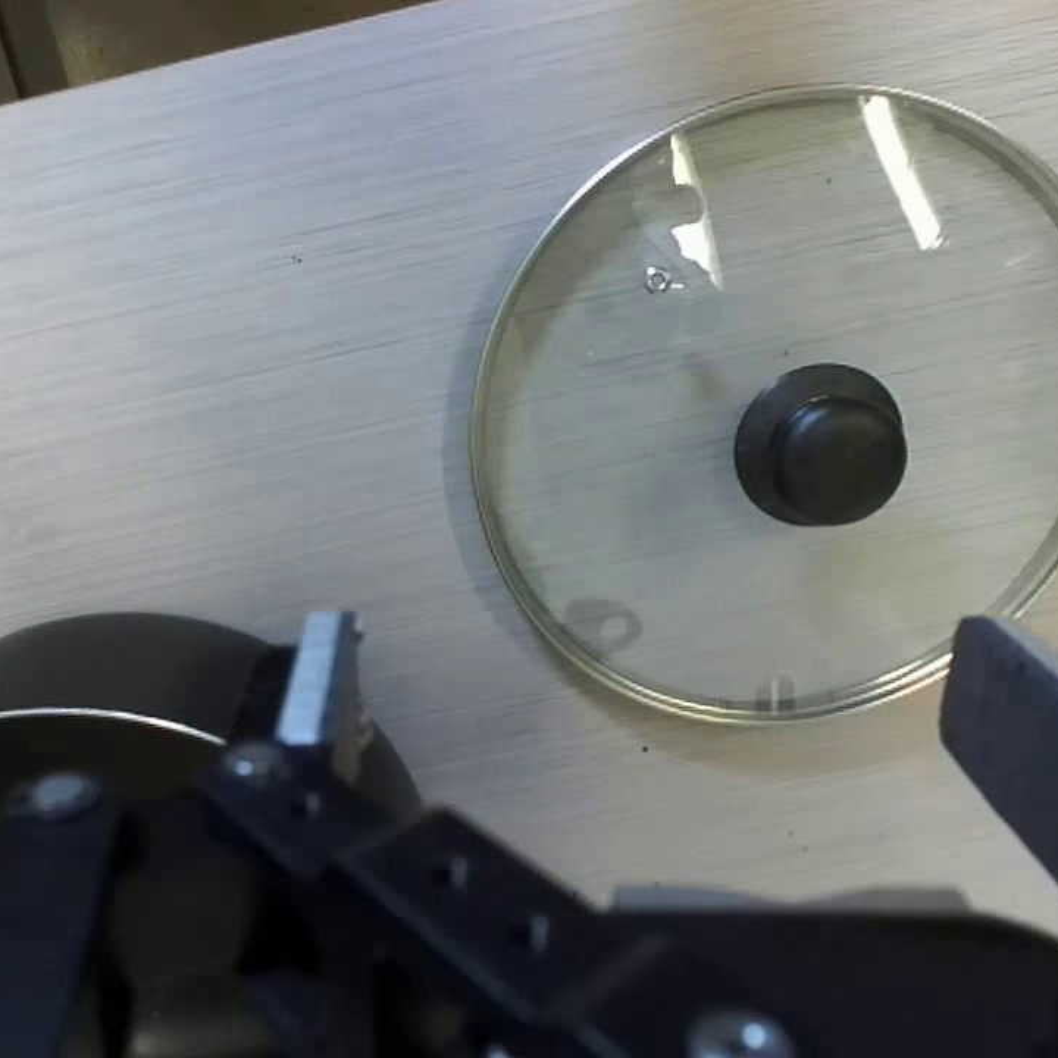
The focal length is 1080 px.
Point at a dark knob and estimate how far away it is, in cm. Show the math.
Location: (819, 450)
Endpoints: (735, 445), (905, 445)
Apparent size = 905 - 735 = 170 px
Actual size ~ 6.0 cm
Distance from the camera = focal length * actual size / apparent size = 1080 * 6.0 / 170 = 38.1 cm
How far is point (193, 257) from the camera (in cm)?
40.0
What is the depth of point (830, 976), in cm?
8.3
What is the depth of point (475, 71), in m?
0.379
